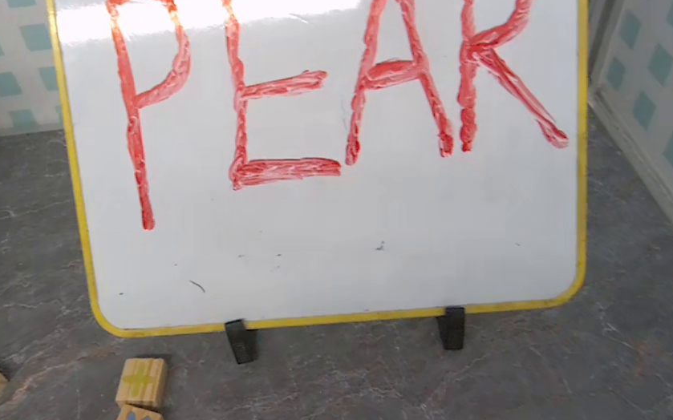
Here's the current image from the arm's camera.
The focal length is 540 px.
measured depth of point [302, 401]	39 cm
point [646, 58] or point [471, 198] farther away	Point [646, 58]
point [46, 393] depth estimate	39 cm
